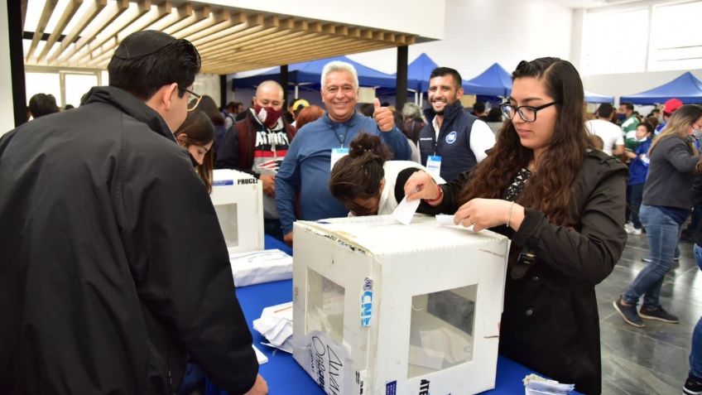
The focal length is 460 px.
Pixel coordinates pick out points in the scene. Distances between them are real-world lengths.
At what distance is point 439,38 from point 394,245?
3.94m

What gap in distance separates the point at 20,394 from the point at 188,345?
11.3 inches

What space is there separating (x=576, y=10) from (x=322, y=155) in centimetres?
1620

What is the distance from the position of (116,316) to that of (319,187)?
142 cm

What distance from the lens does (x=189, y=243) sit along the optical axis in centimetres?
80

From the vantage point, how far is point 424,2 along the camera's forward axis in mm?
4164

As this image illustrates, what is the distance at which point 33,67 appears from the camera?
10.8 meters

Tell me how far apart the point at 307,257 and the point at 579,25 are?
17.1 metres

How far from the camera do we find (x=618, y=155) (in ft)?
18.1

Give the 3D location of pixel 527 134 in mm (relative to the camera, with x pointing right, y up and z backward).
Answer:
(424, 151, -1110)

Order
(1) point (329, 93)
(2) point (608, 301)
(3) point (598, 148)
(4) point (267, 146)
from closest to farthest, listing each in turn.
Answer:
(3) point (598, 148)
(1) point (329, 93)
(4) point (267, 146)
(2) point (608, 301)

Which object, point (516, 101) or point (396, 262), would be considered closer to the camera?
point (396, 262)

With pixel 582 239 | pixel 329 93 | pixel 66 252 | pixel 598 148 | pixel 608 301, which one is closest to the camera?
pixel 66 252

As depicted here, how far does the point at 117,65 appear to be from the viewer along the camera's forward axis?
3.04 feet

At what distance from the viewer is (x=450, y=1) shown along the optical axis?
11852mm

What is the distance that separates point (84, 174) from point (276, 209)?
1.91 m

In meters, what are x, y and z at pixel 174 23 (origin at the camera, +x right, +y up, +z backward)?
(-1.51, 1.49, -3.97)

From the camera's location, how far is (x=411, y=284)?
2.69 ft

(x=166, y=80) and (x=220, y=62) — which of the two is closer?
(x=166, y=80)

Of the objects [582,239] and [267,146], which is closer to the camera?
[582,239]

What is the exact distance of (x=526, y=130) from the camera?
110 centimetres

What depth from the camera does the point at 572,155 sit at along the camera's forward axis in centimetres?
104

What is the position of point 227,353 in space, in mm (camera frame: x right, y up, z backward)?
(-233, -293, -873)
